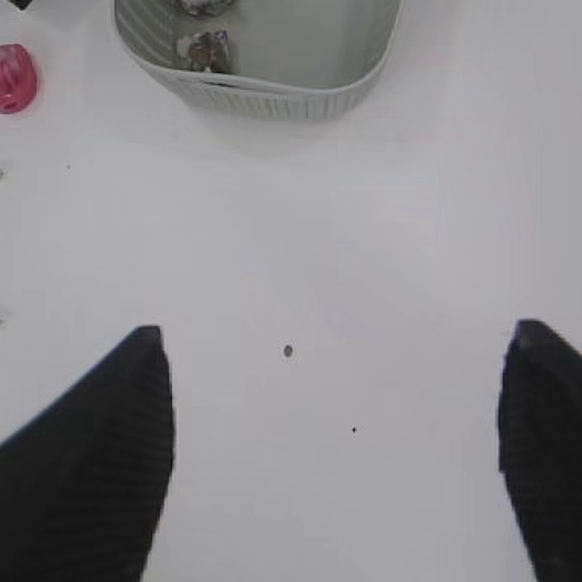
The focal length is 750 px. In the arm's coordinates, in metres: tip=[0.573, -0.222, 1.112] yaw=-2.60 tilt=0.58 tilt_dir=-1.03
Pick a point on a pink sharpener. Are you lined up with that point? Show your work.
Pink sharpener: pixel (0, 75)
Where the gripper would land: (323, 311)
Error right in the image ~ -0.197 m
Error up in the image ~ 0.145 m
Image right, in the arm's axes = (cos(yaw), sin(yaw)) = (cos(-2.60), sin(-2.60)) = (-0.857, -0.516)
Image up, in the arm's axes = (-sin(yaw), cos(yaw)) = (0.516, -0.857)
Move = error right * image right + error up * image up = -0.197 * (-0.857, -0.516) + 0.145 * (0.516, -0.857) = (0.244, -0.023) m
Target = tip + move = (0.573, -0.222) + (0.244, -0.023) = (0.817, -0.245) m
Length of the move = sqrt(0.244**2 + (-0.023)**2) = 0.245 m
Lined up (within 0.02 m)? 0.245 >= 0.02, so no
